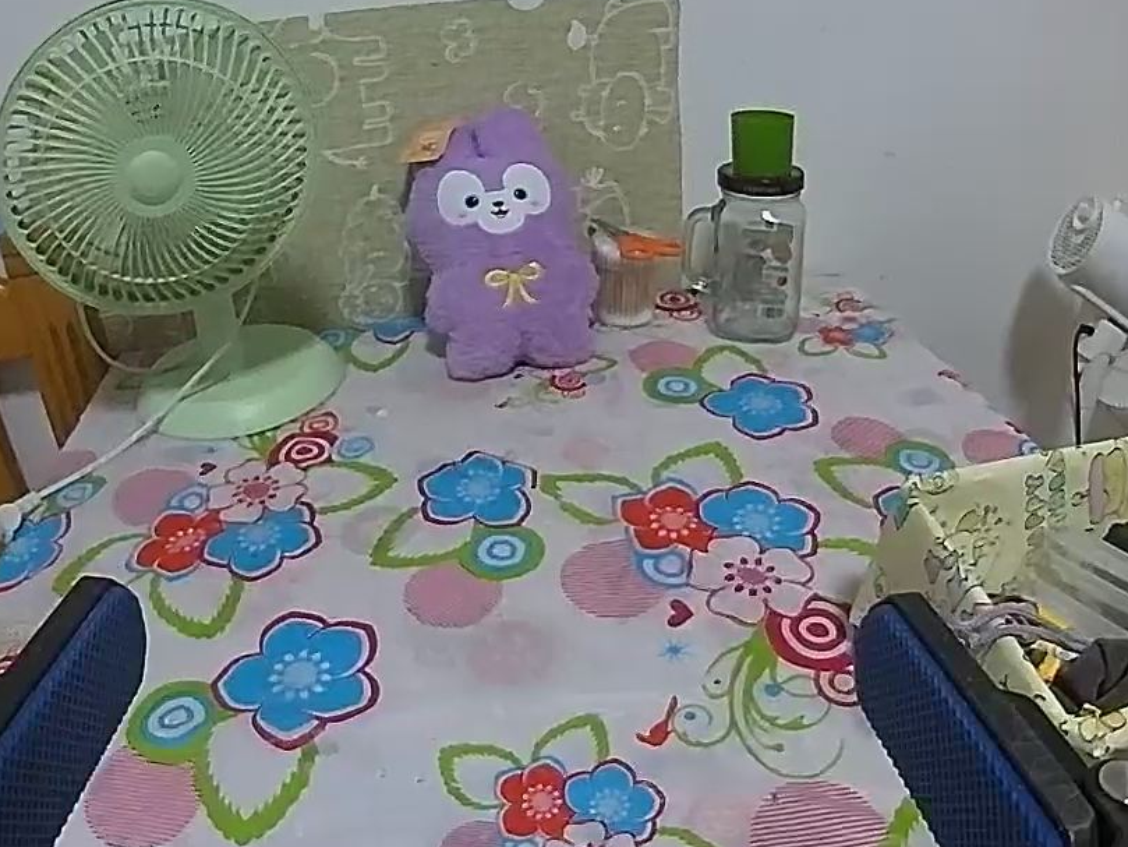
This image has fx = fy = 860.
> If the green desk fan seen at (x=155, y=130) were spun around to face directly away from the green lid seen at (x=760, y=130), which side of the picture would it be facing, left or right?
Left
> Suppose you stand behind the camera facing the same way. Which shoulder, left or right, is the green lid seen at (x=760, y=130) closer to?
Right
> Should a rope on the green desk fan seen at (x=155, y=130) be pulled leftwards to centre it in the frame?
No
